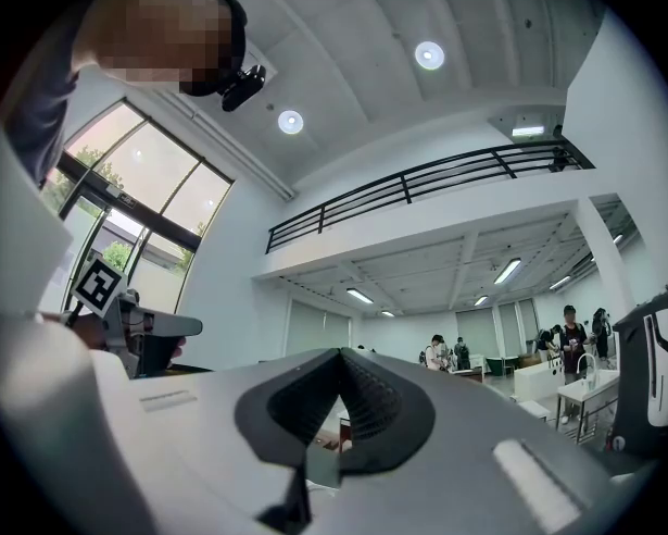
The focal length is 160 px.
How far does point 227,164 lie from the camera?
9.973ft

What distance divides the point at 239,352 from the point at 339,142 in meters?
5.09

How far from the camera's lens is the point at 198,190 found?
2737 millimetres

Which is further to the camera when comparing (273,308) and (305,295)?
(305,295)

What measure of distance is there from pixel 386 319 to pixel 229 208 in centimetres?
597.8

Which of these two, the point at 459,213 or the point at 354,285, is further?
the point at 354,285

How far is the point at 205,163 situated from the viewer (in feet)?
9.38

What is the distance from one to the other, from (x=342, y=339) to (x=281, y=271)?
3917 mm

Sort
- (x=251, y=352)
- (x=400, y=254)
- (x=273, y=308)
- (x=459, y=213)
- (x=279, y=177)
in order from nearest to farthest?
1. (x=459, y=213)
2. (x=400, y=254)
3. (x=251, y=352)
4. (x=273, y=308)
5. (x=279, y=177)

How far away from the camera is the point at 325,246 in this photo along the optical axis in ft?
7.62

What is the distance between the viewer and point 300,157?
156.57 inches

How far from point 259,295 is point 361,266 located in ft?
7.21

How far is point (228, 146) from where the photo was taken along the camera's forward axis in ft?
9.21

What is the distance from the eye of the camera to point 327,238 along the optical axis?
234.6 cm

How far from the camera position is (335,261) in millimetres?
2386

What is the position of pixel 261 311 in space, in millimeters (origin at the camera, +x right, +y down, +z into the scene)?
(-1536, 923, 3239)

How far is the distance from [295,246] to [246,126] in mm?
3649

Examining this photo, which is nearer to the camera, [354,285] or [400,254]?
[400,254]

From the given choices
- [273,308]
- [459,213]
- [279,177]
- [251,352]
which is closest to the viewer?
[459,213]

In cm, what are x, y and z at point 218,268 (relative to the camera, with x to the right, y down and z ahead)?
(-214.7, 0.8, 271.5)

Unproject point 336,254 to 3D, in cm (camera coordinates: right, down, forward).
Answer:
(2.9, -16.9, 218.8)

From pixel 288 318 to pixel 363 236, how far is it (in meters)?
2.76

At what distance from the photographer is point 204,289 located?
2.44 metres
